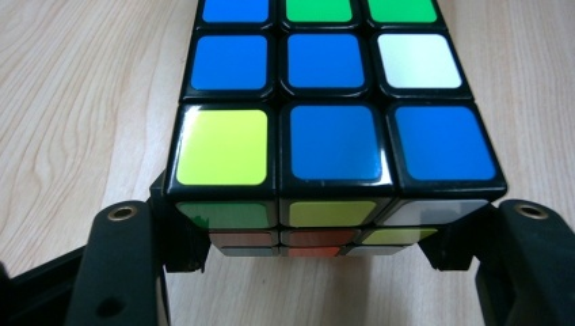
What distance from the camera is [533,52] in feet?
0.538

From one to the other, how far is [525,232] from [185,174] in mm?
73

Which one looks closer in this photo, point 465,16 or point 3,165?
point 3,165

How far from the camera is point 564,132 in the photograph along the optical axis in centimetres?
14.2

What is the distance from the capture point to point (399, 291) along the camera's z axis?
0.377 feet

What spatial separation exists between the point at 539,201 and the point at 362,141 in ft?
0.379

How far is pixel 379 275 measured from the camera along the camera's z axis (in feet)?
0.387

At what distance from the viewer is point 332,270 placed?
119mm

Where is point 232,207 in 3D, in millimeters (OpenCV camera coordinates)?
(-12, 9, 63)

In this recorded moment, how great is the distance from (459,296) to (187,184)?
0.369 feet

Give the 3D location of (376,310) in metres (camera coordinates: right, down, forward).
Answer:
(0.034, 0.056, 0.113)

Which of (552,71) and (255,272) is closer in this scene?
(255,272)

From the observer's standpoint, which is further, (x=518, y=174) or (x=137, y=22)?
(x=137, y=22)

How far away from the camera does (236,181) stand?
60 mm

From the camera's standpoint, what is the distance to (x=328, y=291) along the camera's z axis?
116 millimetres

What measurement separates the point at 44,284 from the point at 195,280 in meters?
0.060

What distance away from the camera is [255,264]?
12.2cm
